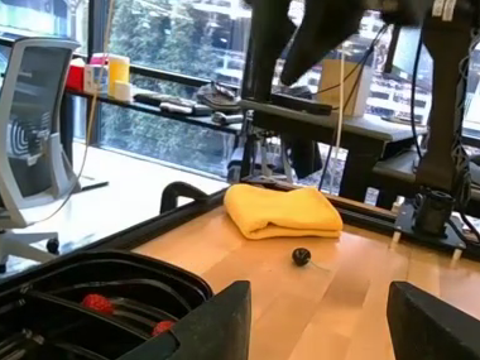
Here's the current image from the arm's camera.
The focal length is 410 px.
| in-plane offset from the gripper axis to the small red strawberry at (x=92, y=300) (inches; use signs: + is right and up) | -7.1, -4.9 |
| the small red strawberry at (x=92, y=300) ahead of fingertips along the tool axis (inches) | 8.6 |
